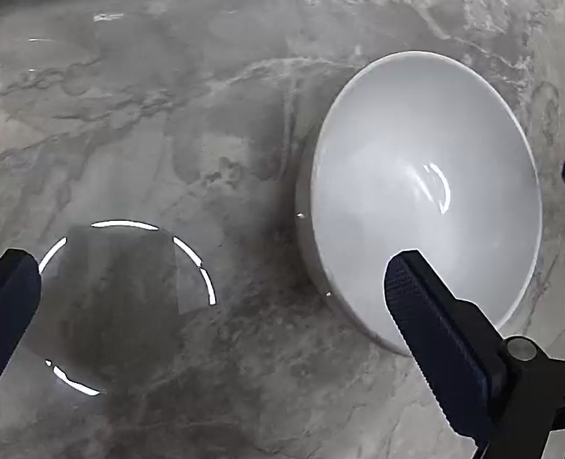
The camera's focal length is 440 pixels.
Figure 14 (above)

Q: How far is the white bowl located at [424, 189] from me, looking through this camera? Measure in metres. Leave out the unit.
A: 0.177
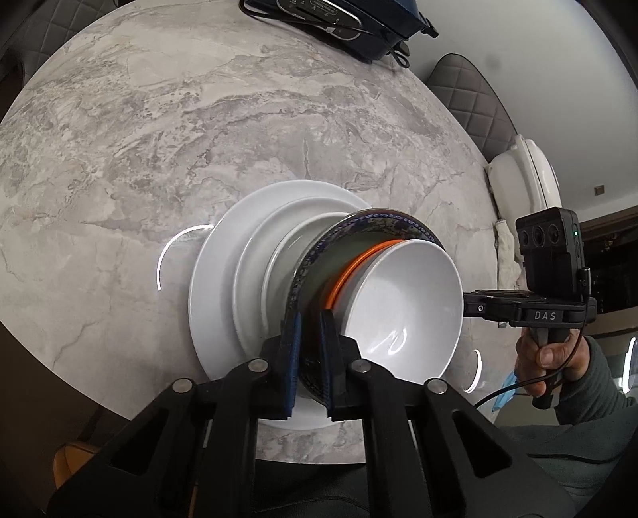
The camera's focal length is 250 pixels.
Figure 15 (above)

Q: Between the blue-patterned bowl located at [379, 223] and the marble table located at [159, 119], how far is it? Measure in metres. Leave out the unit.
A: 0.220
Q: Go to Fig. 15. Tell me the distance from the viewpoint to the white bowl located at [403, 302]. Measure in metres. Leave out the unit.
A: 0.173
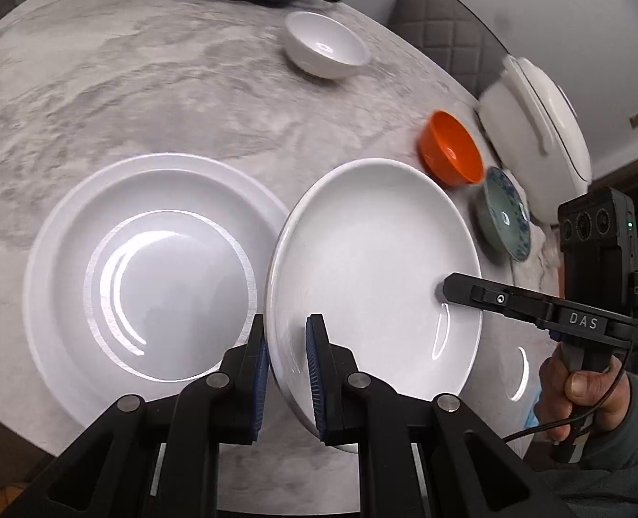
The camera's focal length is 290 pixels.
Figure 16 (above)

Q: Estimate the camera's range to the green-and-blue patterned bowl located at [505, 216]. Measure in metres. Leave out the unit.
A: 0.414
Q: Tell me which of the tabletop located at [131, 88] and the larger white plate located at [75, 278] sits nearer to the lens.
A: larger white plate
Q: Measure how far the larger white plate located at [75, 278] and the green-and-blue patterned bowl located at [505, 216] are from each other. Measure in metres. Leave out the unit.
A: 0.558
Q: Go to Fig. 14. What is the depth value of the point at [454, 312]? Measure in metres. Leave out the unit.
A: 0.092
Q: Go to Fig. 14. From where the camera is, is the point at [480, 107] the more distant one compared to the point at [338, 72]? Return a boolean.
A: false
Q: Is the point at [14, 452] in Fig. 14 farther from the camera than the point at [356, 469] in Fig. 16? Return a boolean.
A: false
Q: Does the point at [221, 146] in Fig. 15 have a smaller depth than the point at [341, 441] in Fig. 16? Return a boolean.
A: false
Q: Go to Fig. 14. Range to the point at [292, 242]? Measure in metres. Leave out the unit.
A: 0.175
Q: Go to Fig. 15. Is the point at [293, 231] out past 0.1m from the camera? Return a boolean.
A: true
